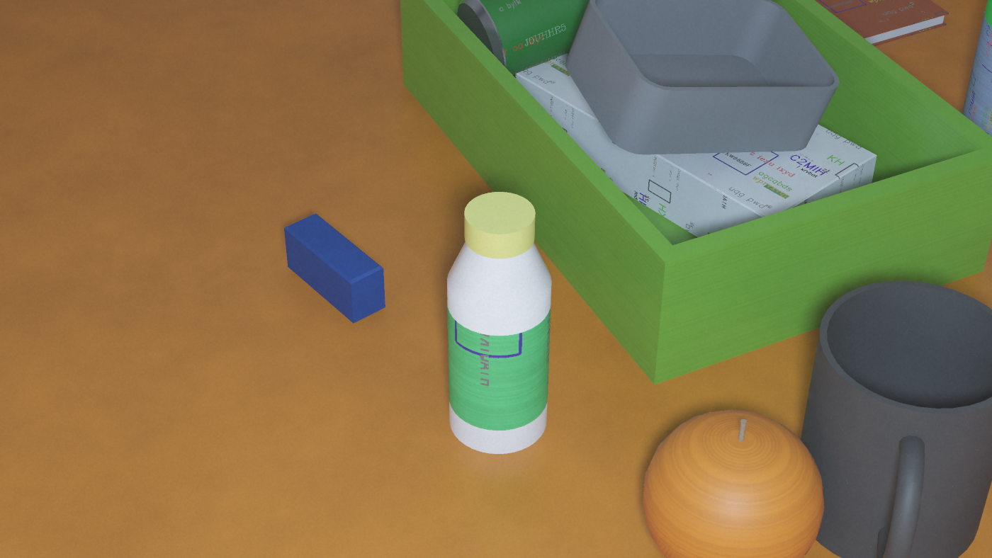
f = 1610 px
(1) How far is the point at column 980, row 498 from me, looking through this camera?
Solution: 67.6 cm
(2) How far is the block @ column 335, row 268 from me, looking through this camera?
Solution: 80.1 cm
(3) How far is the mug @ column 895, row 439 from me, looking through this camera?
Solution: 64.0 cm
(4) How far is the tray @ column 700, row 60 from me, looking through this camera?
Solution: 89.1 cm
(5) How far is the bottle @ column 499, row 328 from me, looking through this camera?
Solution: 69.2 cm
